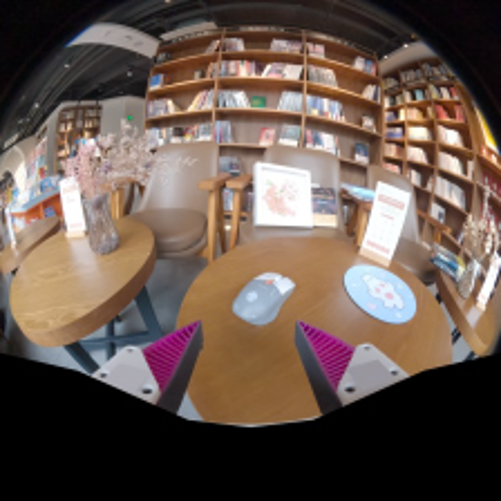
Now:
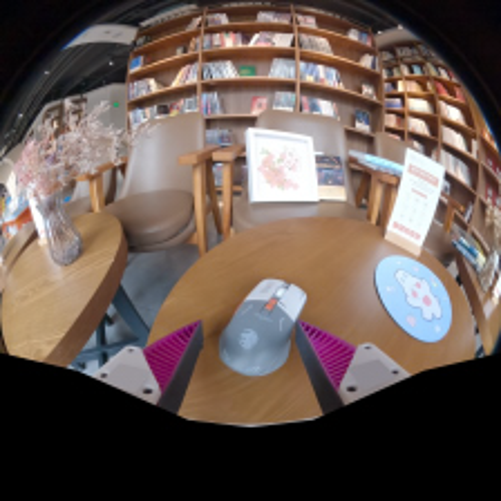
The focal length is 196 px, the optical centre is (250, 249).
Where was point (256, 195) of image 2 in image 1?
[259, 219]
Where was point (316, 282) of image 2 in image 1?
[298, 277]
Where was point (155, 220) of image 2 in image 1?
[174, 232]
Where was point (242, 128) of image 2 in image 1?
[250, 158]
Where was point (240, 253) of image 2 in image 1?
[246, 256]
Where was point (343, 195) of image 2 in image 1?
[334, 223]
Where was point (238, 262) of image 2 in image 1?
[245, 261]
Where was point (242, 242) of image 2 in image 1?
[248, 250]
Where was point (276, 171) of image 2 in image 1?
[277, 200]
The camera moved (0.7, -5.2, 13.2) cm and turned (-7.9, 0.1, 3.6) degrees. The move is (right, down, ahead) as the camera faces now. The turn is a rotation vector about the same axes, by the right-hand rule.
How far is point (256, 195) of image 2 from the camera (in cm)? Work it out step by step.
In image 1: (259, 219)
Lens distortion: small
Corrected for the turn = (259, 219) rotated by (7.9, -0.1, -3.6) degrees = (256, 190)
Parallax in y = 190 - 195 = -5 px, too small to triangulate
Depth by eye: about 68.5 cm
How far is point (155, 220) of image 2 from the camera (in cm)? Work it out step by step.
In image 1: (174, 232)
Lens distortion: too large to triangulate
Depth by eye: about 61.1 cm
